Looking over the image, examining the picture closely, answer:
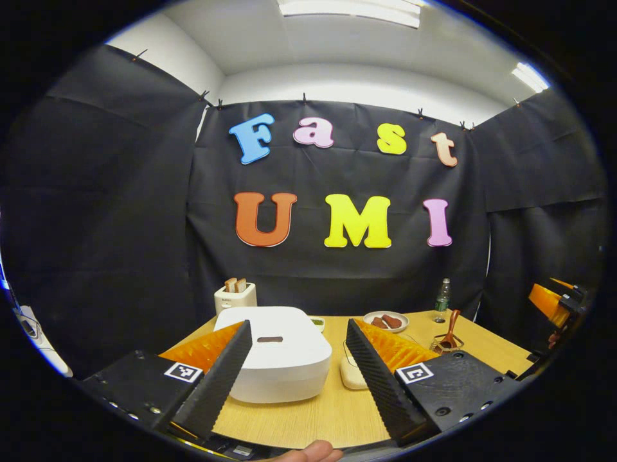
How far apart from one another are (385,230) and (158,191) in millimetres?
1102

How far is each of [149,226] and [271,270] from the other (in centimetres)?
62.0

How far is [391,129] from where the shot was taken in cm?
96.3

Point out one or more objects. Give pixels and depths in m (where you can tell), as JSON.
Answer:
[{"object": "desk", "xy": [309, 416]}, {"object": "rice cooker", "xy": [277, 356], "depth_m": 0.277}]

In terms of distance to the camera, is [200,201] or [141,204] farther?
[200,201]

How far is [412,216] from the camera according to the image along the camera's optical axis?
95.1 centimetres

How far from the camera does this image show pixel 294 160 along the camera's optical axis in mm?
977

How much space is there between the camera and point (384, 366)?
0.075 metres

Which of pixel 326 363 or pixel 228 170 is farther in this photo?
pixel 228 170

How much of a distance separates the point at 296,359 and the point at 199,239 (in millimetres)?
853

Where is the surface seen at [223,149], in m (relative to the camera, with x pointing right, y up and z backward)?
(-0.469, 0.517, -0.983)

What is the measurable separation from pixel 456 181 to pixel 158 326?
172.5 cm

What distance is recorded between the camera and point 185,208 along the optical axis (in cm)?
88.6

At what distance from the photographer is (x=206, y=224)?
91.8 centimetres

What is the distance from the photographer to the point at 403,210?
95.4 cm

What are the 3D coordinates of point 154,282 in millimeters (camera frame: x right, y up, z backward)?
(-682, -252, -693)

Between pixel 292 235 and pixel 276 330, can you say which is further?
pixel 292 235

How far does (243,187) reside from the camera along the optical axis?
0.982 meters
